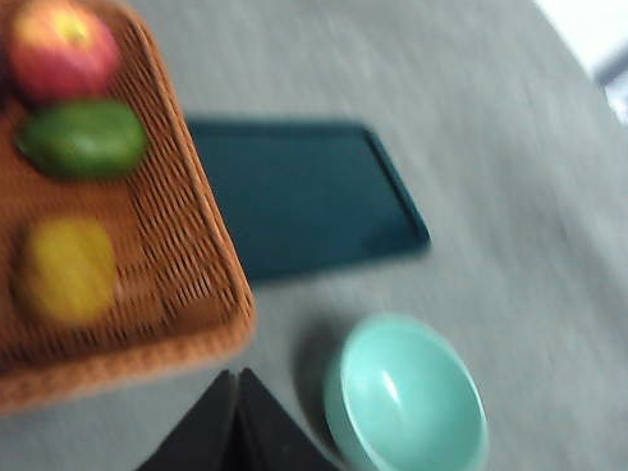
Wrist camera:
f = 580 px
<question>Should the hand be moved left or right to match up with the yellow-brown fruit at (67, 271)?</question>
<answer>Left.</answer>
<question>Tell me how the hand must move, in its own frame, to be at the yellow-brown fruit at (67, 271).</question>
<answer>Left: 9.6 centimeters, down: 5.5 centimeters, forward: 19.3 centimeters.</answer>
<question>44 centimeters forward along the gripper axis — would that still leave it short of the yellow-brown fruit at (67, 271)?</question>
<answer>No.</answer>
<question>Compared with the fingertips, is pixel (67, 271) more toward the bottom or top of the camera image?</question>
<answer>Top.</answer>
